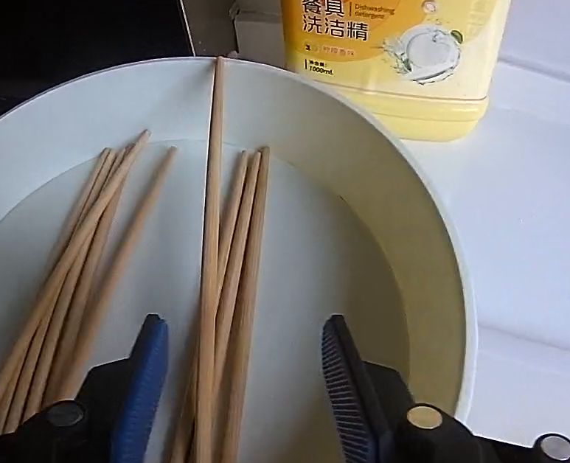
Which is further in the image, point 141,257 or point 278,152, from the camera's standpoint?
point 278,152

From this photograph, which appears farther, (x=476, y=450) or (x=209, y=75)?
(x=209, y=75)

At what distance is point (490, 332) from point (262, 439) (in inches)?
4.91

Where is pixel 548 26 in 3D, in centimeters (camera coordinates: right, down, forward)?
(19.7, -14.8, 26.7)

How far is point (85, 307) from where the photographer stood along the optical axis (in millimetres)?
217

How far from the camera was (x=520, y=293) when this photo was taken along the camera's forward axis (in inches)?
9.16

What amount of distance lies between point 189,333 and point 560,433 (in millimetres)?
190

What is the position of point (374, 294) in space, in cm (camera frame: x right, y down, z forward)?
(4.3, 3.0, 21.5)

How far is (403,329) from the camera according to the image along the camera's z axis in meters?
0.203

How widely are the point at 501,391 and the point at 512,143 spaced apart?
0.187 metres

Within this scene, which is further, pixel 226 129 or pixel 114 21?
pixel 114 21

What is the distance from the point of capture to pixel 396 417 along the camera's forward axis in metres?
0.078

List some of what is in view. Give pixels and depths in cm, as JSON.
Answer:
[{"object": "white round basin", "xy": [434, 254], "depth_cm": 17.6}]

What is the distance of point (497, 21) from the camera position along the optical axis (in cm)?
21.4

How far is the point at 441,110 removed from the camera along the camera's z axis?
27.2 centimetres

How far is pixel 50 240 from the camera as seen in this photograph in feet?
0.796

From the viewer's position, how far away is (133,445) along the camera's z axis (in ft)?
0.250

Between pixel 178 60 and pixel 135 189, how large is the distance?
81 mm
